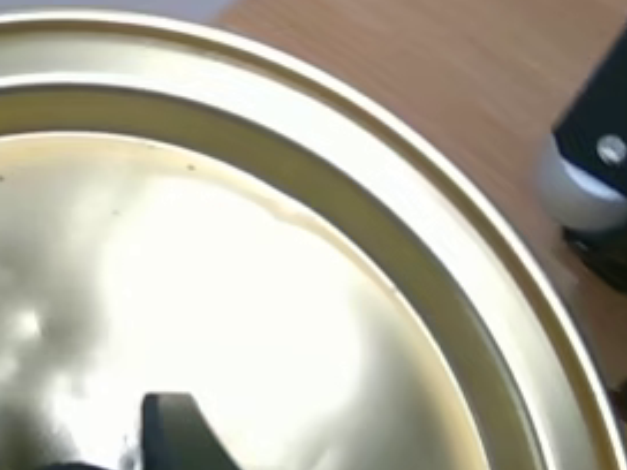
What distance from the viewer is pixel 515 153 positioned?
0.425 metres

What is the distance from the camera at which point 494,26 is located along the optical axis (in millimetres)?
467

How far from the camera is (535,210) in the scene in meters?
0.407

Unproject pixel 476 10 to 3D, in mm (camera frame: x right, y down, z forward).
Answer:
(81, -115, 474)

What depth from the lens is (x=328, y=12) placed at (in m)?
0.481

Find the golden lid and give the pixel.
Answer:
(102,254)

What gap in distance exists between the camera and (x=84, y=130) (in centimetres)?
15.9

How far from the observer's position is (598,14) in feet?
1.521

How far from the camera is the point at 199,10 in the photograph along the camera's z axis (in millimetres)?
460

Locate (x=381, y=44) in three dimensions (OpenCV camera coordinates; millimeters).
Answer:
(33, -97, 467)

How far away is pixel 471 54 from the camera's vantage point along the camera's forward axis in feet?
1.502
